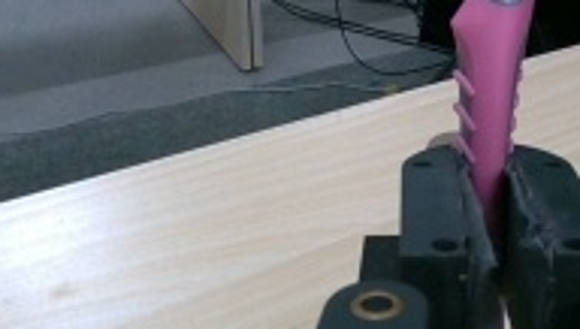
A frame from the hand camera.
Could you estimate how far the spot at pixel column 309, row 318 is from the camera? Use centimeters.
about 33.2 cm
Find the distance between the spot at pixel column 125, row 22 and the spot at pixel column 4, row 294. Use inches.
about 69.0 in
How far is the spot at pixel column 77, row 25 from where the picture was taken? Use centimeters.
about 198.7 cm
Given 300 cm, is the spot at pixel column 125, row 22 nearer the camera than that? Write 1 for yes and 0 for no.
1
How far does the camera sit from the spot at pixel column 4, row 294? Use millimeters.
about 352 mm
